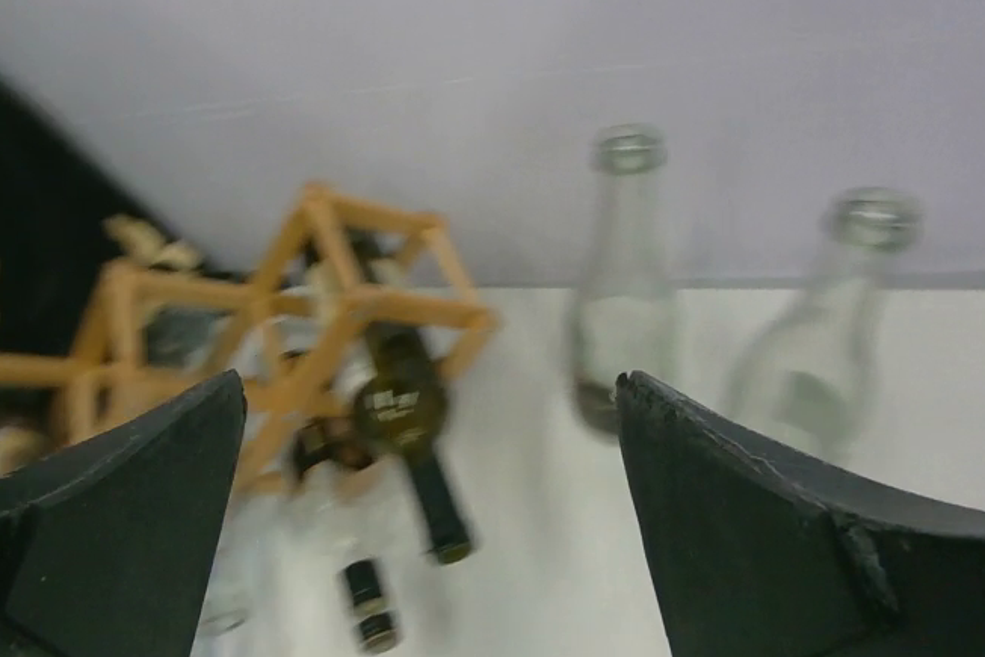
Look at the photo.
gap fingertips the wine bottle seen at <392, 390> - 28.5 centimeters
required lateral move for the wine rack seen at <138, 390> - left
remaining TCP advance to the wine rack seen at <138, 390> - 13.3 centimeters
